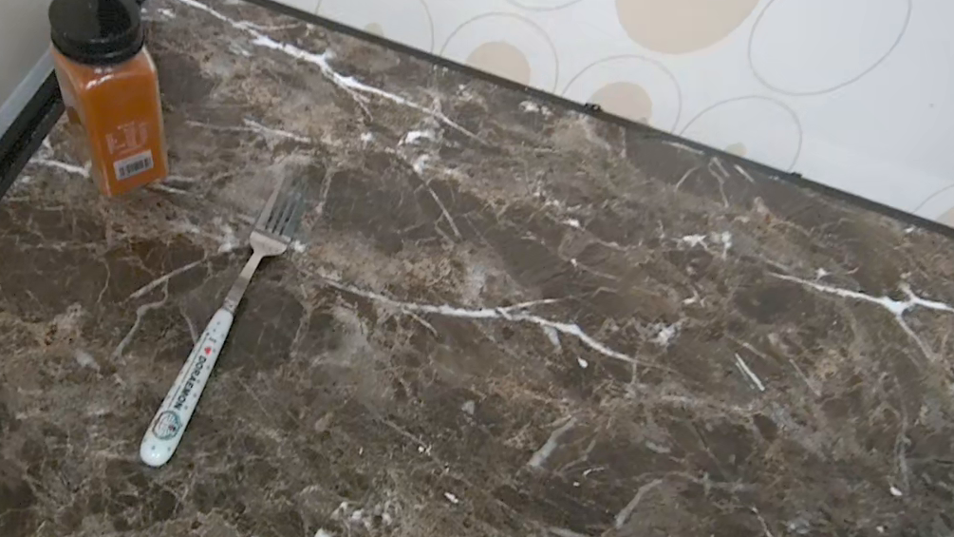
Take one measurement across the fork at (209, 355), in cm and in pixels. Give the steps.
Actual size ≈ 18.8 cm
Opposite edges: (152, 465), (300, 184)
Size in pixels = √((300 − 152)² + (465 − 184)²) = 318 px
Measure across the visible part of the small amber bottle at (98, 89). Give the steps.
Actual size ≈ 4.7 cm
Opposite edges: (64, 99), (156, 75)
Size in pixels = √((156 − 64)² + (99 − 75)²) = 95 px
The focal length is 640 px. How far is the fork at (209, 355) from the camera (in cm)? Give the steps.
Distance from the camera = focal length × actual size ÷ size in pixels = 640 × 18.8 ÷ 318 = 37.8 cm
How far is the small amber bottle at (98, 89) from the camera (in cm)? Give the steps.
Distance from the camera = focal length × actual size ÷ size in pixels = 640 × 4.7 ÷ 95 = 31.7 cm
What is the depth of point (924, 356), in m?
0.462
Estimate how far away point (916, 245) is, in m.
0.527
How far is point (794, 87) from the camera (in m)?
0.526
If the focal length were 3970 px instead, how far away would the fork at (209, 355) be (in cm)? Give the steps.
Distance from the camera = focal length × actual size ÷ size in pixels = 3970 × 18.8 ÷ 318 = 234.7 cm
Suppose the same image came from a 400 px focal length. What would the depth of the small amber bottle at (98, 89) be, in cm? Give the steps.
Distance from the camera = focal length × actual size ÷ size in pixels = 400 × 4.7 ÷ 95 = 19.8 cm
